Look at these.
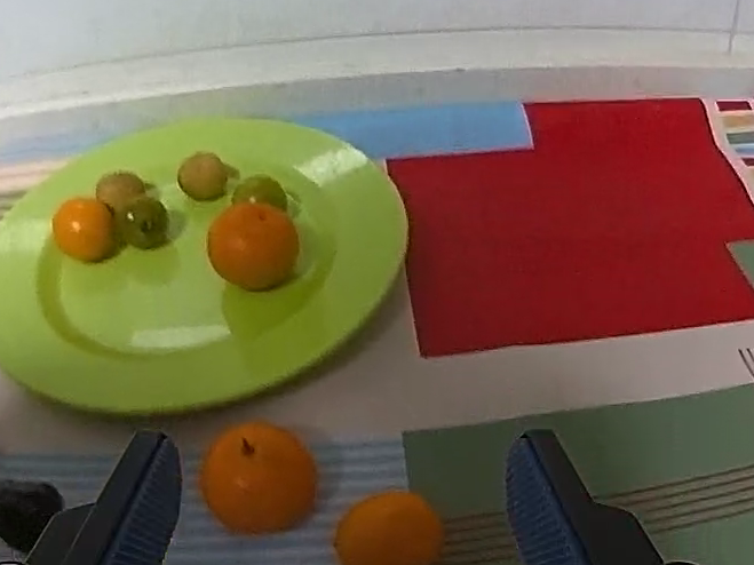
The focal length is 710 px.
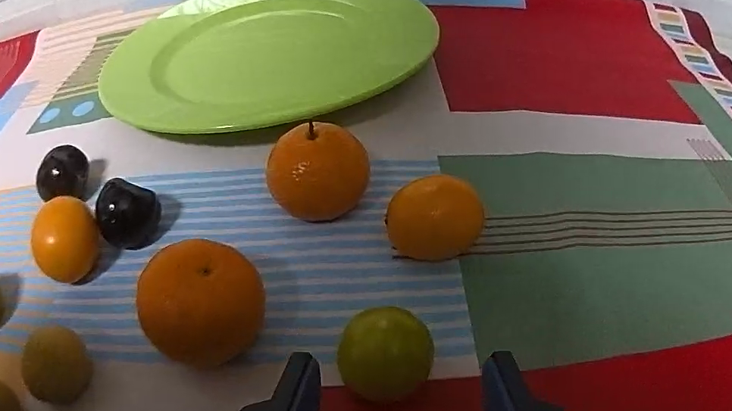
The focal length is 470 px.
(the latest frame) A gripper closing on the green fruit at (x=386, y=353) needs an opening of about 3 cm.
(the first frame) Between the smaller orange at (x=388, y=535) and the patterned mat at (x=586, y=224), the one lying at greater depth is the patterned mat.
